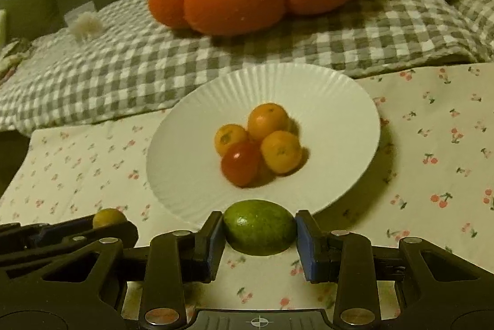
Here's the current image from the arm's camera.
The green oval fruit at 259,228 stays put; if you carried the white ribbed plate at 335,117 there, would you move it right or left across the image?
left
right or left: where does the white ribbed plate at 335,117 have to go to get to the red tomato at 241,161?
left
Check this for me: is the red tomato at 241,161 narrower than 75 mm? Write 1 for yes and 0 for no.
1
To reach where the green oval fruit at 259,228 sits, must the white ribbed plate at 335,117 move closer to the camera or farther from the camera?
closer
